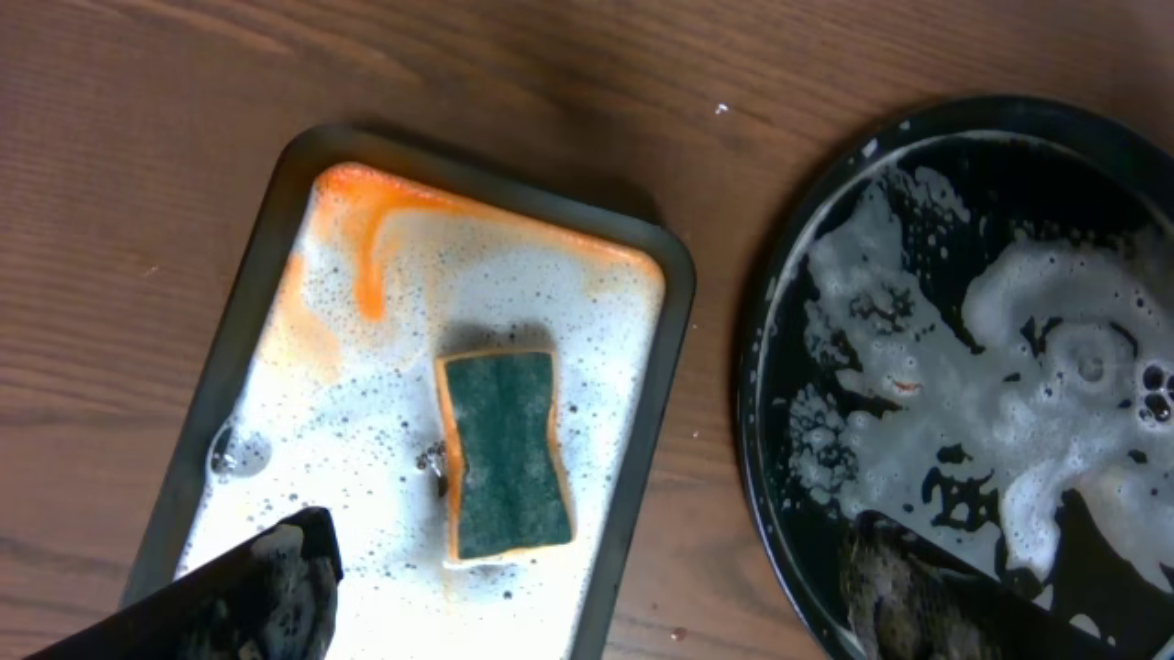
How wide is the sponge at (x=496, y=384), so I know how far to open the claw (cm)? roughly 4.7 centimetres
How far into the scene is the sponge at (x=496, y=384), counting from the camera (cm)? Close to 26.0 centimetres.
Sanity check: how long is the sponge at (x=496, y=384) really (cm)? 8.8 centimetres end to end.
